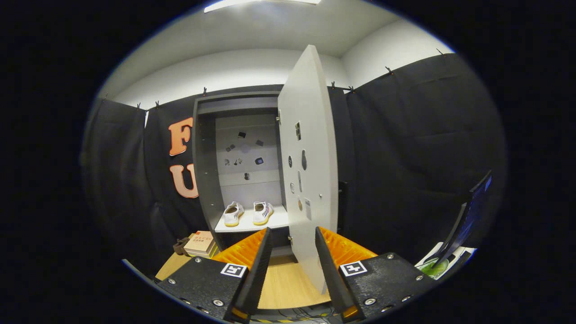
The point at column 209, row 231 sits 29.3 in from the camera.
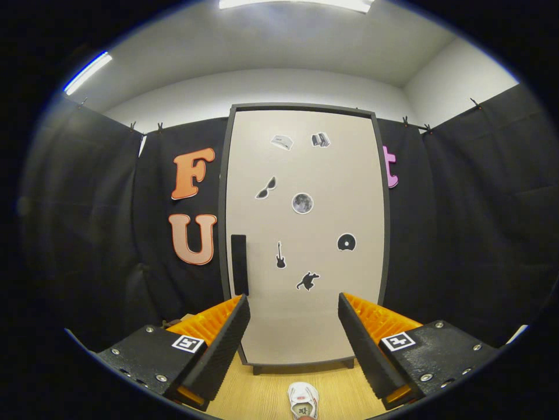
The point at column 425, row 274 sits 34.1 in from the camera.
